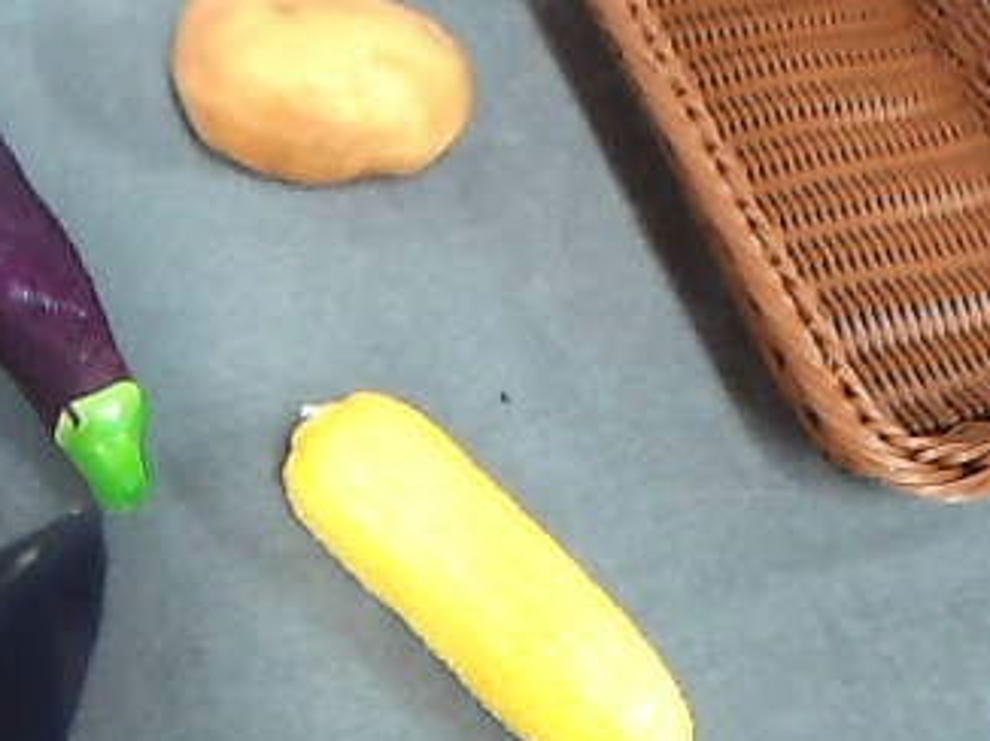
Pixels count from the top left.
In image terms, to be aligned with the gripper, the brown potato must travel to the right.
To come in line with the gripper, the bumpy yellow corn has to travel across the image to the right.
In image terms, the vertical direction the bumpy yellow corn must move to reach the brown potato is up.
